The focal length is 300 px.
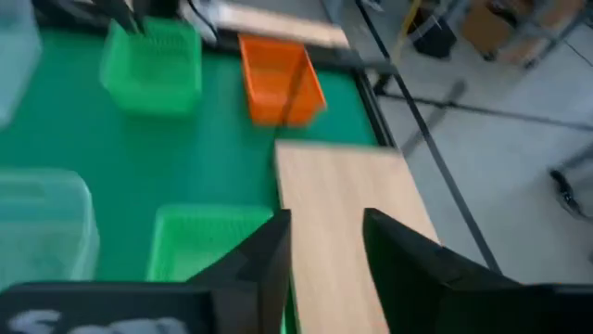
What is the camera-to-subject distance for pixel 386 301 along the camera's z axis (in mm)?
85

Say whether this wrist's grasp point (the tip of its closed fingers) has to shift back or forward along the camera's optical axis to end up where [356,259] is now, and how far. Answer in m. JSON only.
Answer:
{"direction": "forward", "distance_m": 0.206}

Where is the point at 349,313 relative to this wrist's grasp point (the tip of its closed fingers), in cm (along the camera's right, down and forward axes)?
(3.8, 11.7, 17.2)

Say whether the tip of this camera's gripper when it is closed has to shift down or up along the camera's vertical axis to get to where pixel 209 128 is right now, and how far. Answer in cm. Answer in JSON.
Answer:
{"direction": "up", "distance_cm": 7.6}

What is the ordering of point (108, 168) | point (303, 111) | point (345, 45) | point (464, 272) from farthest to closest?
point (345, 45), point (303, 111), point (108, 168), point (464, 272)

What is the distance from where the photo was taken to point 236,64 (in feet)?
1.743

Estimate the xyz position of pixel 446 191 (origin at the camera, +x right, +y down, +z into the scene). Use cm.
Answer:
(86.6, 13.2, 175.2)

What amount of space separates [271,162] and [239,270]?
0.366m

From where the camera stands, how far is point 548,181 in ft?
6.939

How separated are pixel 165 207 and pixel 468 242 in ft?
5.394

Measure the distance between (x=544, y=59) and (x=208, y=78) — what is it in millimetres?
4426

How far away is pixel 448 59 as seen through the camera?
9.238 ft

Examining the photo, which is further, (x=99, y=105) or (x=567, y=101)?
(x=567, y=101)

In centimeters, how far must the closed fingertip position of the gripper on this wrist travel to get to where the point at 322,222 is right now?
22.4

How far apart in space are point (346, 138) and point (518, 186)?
6.672 ft

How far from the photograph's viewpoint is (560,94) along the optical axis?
9.998 feet

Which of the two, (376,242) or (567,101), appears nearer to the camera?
(376,242)

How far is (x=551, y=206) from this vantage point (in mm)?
1952

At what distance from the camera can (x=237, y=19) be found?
0.600 metres

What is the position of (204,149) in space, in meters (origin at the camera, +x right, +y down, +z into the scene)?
(-0.127, -0.026, 0.405)

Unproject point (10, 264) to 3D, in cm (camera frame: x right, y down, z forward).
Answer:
(-26.0, 8.6, 26.9)

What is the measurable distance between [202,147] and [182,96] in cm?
7.2

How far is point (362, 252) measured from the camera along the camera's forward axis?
0.322 meters

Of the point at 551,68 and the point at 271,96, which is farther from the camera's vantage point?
the point at 551,68

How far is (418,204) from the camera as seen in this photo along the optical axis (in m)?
0.386

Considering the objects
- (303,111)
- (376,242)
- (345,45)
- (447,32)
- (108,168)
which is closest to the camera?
(376,242)

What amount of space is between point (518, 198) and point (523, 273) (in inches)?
22.06
